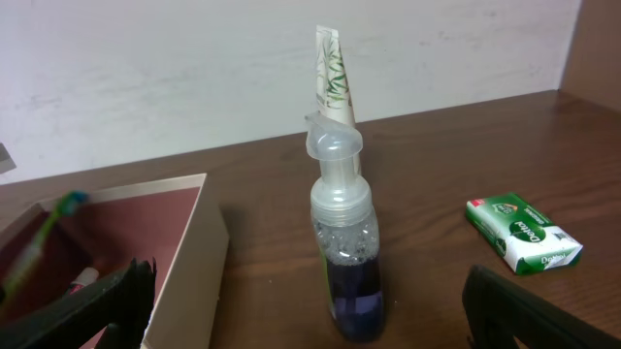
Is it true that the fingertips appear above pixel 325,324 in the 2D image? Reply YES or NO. YES.
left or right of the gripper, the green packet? right
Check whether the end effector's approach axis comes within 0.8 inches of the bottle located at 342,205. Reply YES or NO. NO.
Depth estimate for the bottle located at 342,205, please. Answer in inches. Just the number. 7.6
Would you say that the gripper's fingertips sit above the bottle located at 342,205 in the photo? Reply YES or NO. NO.
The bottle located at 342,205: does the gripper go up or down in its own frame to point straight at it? down
